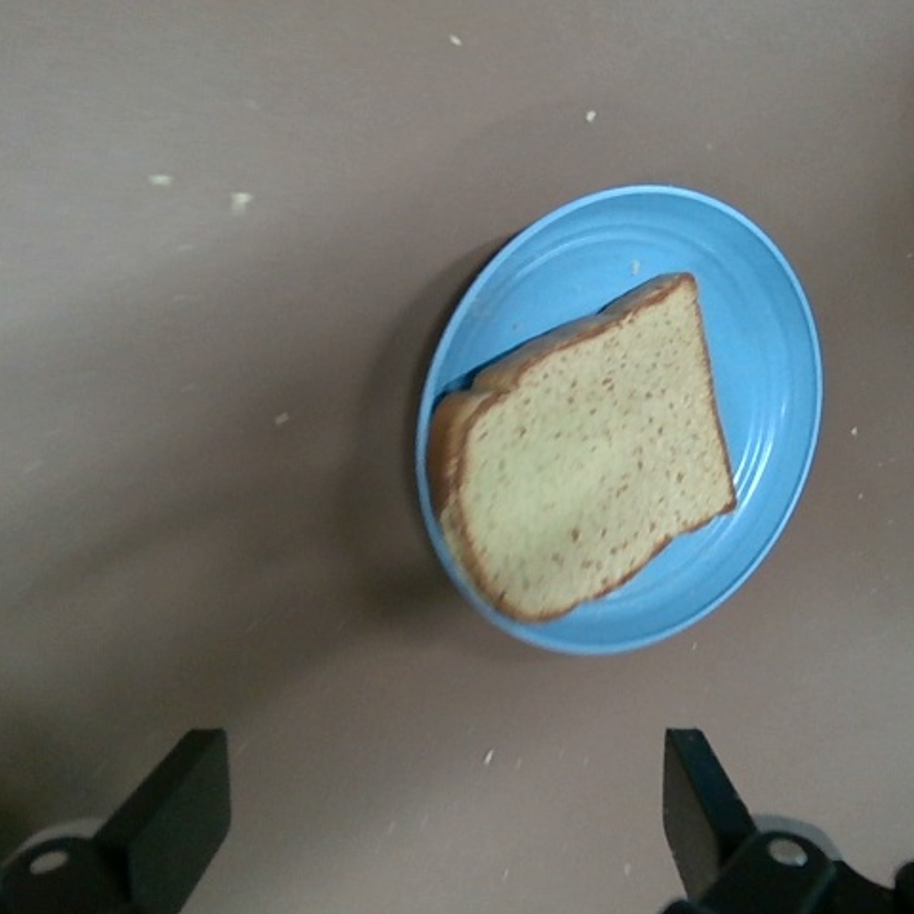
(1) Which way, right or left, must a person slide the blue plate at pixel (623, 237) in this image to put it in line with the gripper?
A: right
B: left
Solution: B
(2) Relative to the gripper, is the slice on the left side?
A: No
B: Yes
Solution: A
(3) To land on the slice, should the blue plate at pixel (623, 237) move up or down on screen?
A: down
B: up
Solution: A
